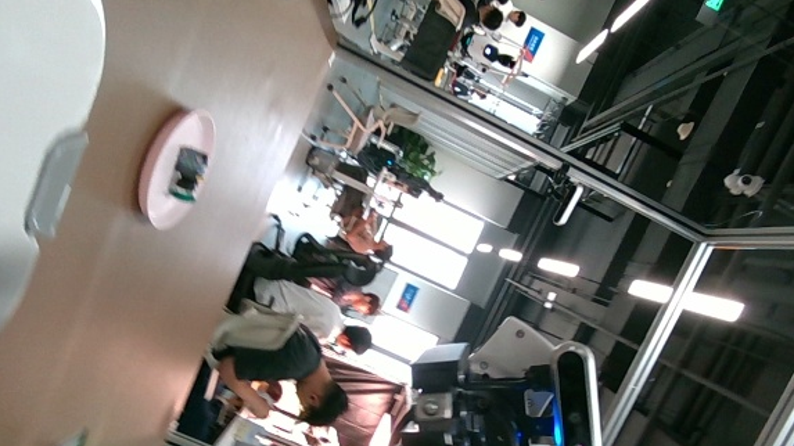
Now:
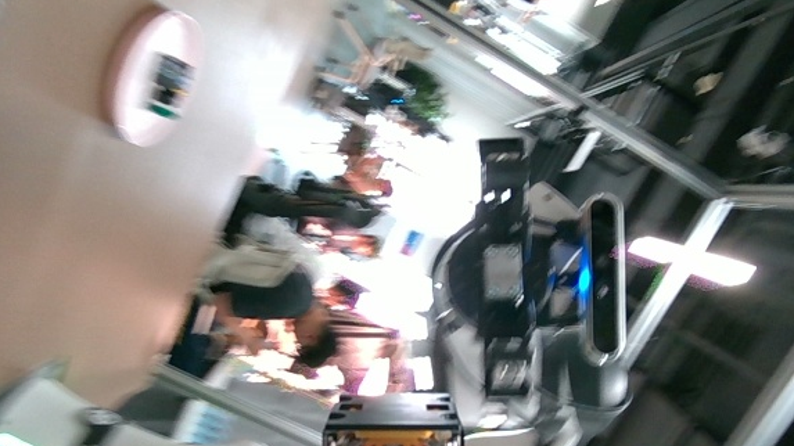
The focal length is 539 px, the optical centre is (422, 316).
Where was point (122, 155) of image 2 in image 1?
[147, 239]
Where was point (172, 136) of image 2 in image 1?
[188, 217]
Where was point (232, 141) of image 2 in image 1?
[240, 216]
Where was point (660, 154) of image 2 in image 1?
[642, 204]
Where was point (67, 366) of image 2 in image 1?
[86, 438]
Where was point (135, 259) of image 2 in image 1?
[153, 332]
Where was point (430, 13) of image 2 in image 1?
[415, 87]
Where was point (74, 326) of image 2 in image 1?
[97, 399]
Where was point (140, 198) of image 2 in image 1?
[160, 275]
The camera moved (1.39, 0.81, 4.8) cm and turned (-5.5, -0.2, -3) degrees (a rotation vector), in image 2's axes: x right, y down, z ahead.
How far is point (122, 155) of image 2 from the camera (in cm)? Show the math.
Match in image 1: (147, 239)
Lens distortion: small
With the camera's turn undone = (147, 239) rotated by (5.5, 0.2, 3) degrees = (150, 171)
Disparity in x = 150 - 122 = 28 px
Pixels from centre = 150 - 422 = -272 px
Depth = (focal length × move right - pixels from centre × move ahead) / disparity = (539 × 1.39 - (-272) × 4.8) / 28 = (749.21 - (-1305.6)) / 28 = 2054.81 / 28 = 73.4 cm
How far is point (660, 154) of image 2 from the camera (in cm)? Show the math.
Match in image 1: (642, 204)
Lens distortion: small
With the camera's turn undone = (642, 204) rotated by (5.5, 0.2, 3) degrees = (657, 161)
Disparity in y = 161 - 154 = 7 px, too small to triangulate
Depth by eye ≈ 126.8 cm
